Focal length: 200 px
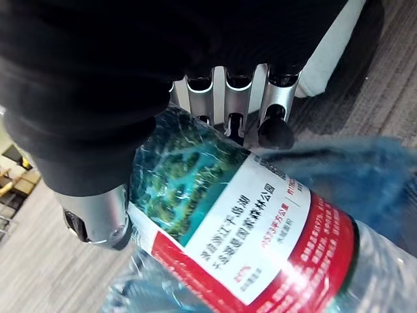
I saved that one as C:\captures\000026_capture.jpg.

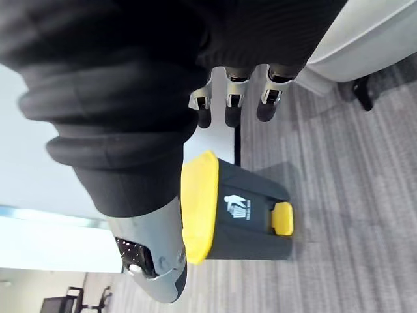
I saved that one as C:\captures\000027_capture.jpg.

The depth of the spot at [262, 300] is 28.1 inches.
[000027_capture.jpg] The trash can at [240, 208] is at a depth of 25.3 inches.
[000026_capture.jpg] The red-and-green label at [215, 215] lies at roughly 2.9 inches from the camera.
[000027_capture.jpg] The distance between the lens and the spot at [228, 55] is 2.6 inches.
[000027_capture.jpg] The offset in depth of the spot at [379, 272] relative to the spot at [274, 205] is -10.9 inches.
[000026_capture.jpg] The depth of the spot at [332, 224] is 3.0 inches.
